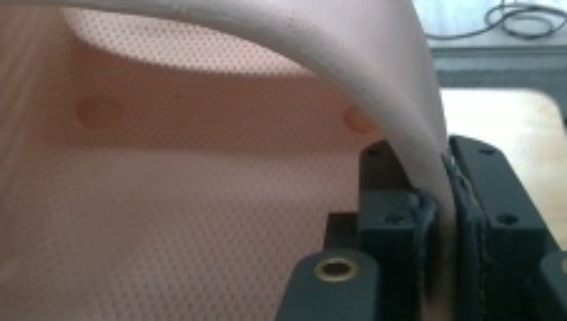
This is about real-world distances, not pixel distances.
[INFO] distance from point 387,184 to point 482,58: 169.7 centimetres.
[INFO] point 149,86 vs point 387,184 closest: Point 387,184.
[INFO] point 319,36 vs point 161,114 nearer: Point 319,36.
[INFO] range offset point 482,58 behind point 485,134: 128.3 centimetres.
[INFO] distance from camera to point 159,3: 7.9 centimetres.
